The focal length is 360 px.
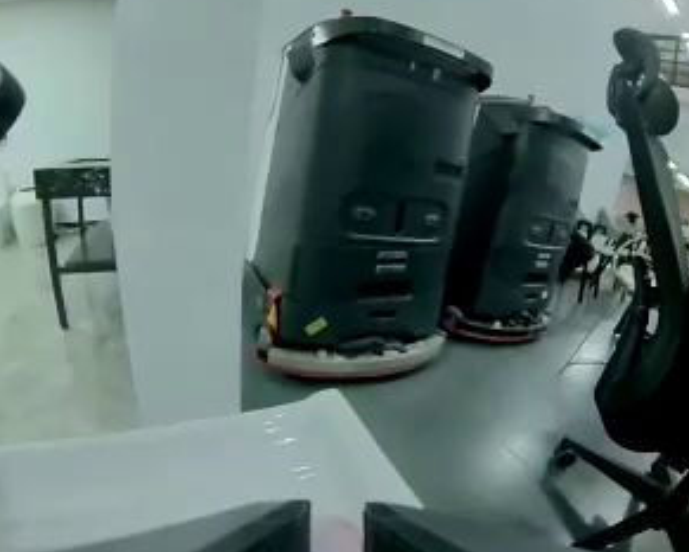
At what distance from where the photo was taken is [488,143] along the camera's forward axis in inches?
56.48

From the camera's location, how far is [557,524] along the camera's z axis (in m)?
0.694

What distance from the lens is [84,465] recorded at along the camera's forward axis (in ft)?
0.575

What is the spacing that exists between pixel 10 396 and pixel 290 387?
117.8 centimetres

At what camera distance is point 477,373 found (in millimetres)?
1343

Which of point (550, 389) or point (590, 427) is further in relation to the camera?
point (550, 389)

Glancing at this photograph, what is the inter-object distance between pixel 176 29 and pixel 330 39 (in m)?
0.437

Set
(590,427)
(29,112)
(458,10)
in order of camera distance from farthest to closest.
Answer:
1. (29,112)
2. (458,10)
3. (590,427)

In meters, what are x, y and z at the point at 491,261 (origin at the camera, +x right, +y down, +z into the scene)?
(0.628, -0.071, 1.487)

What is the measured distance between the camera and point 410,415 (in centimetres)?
104.3

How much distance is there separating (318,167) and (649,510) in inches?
46.58

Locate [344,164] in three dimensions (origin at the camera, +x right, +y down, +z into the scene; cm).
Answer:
(0.1, -29.4, 94.0)

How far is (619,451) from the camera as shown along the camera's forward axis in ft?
3.221

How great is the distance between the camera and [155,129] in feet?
1.824

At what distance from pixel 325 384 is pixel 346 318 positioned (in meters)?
0.233

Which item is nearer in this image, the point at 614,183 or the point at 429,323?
the point at 429,323

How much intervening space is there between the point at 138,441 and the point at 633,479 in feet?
3.572

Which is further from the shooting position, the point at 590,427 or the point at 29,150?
the point at 29,150

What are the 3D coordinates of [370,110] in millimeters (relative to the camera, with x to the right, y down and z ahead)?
(68, -431, 906)

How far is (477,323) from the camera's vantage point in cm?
153.0

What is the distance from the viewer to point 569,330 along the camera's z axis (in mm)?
1995

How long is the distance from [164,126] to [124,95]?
0.084 meters

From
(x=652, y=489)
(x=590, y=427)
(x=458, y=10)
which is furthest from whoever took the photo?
(x=458, y=10)
